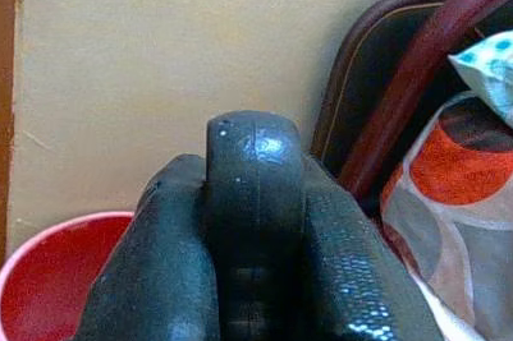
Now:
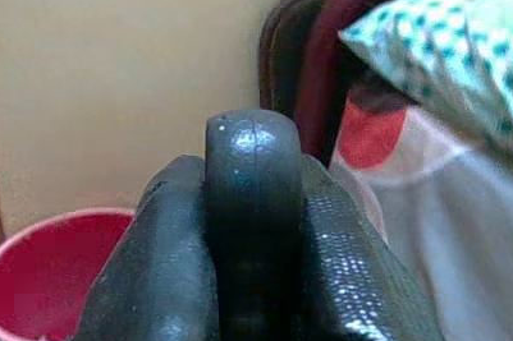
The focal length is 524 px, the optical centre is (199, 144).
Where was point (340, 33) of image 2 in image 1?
[451, 58]
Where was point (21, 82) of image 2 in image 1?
[70, 62]
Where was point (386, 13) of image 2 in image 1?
[509, 43]
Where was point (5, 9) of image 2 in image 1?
out of view
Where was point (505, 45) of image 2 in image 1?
out of view
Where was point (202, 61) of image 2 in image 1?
[272, 61]
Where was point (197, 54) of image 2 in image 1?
[269, 52]
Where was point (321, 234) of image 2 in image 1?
on the gripper
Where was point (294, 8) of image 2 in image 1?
[389, 18]
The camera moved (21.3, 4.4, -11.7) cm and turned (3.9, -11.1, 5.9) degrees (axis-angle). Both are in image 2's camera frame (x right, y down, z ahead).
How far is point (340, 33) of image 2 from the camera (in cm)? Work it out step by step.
In image 1: (451, 58)
Lens distortion: small
Without the rotation = (451, 58) rotated by (-3.9, 11.1, -5.9) degrees = (577, 52)
Disparity in x = 577 − 340 = 237 px
Pixels from centre = 577 − 199 = 378 px
Depth = (focal length × move right − pixels from centre × move ahead) / disparity = (524 × 21.3 − 378 × (-11.7)) / 237 = (11161.2 − (-4422.6)) / 237 = 15583.8 / 237 = 65.8 cm
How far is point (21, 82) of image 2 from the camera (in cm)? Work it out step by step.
In image 1: (70, 62)
Lens distortion: small
Without the rotation = (70, 62) rotated by (-3.9, 11.1, -5.9) degrees = (169, 108)
Disparity in x = 169 − 21 = 148 px
Pixels from centre = 169 − 199 = -30 px
Depth = (focal length × move right − pixels from centre × move ahead) / disparity = (524 × 21.3 − (-30) × (-11.7)) / 148 = (11161.2 − 351) / 148 = 10810.2 / 148 = 73.0 cm
